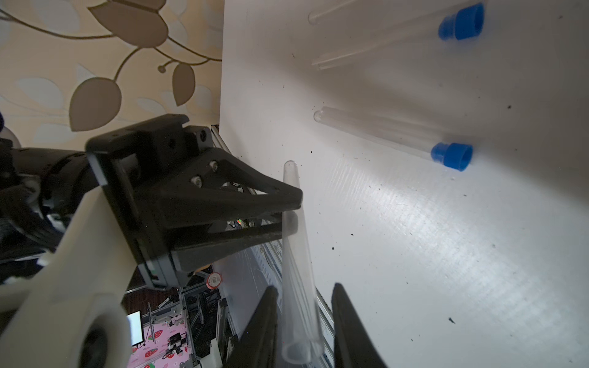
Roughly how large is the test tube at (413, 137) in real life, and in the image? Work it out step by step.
Physical size ≈ 14.4 cm
Opposite edges: (323, 107), (471, 157)
Size in the image = √((471 − 323)² + (157 − 107)²) = 156 px
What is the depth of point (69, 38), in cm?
42.4
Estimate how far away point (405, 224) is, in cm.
17.6
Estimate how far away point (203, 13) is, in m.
0.516
